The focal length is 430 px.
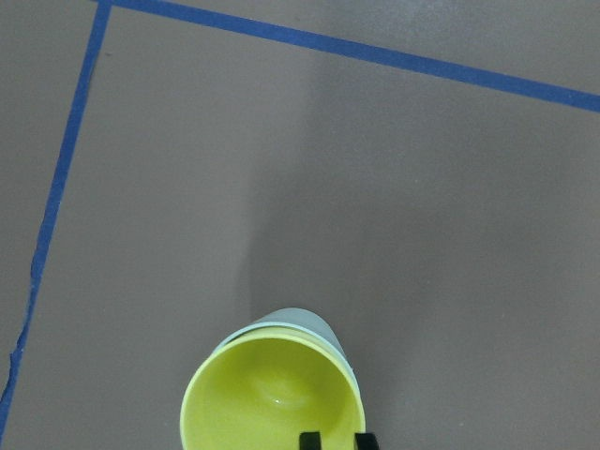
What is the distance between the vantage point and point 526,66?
0.882 feet

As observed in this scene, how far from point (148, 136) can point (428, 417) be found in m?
0.26

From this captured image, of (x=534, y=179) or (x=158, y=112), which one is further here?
(x=158, y=112)

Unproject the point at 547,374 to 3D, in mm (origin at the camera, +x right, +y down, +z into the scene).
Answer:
(154, 95, 270)

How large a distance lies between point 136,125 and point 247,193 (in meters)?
0.09

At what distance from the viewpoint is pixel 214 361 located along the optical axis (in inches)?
7.69

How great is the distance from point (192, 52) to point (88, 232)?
140 mm

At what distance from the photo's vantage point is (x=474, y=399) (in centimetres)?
27.4

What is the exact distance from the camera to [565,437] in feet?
0.88

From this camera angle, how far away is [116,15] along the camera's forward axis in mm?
293

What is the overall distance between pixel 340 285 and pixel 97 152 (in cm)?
18.8

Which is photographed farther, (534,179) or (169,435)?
(169,435)

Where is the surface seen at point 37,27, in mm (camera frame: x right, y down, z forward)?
(-182, -136, 298)

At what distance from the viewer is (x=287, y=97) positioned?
283 mm

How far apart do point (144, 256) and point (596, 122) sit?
0.988 ft

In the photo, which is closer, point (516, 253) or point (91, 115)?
point (516, 253)

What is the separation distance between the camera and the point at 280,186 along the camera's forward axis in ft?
0.93

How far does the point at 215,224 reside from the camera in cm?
28.8

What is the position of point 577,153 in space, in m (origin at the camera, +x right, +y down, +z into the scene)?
(0.171, -0.043, 0.267)

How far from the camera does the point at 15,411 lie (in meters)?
0.30

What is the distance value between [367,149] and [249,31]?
11.0cm
